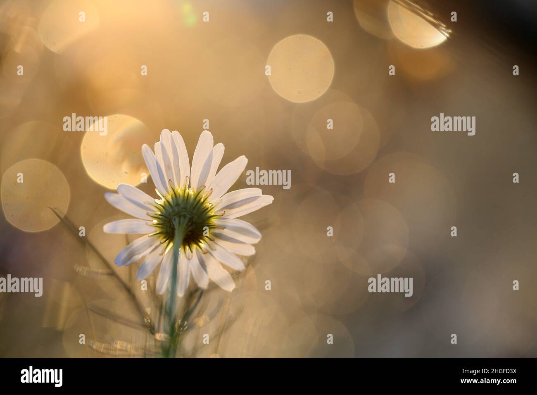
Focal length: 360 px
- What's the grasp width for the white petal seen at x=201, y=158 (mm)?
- 4 millimetres
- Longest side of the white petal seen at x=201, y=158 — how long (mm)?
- 12 millimetres
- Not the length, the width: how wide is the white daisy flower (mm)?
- 33 millimetres
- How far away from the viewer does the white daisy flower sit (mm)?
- 73 millimetres
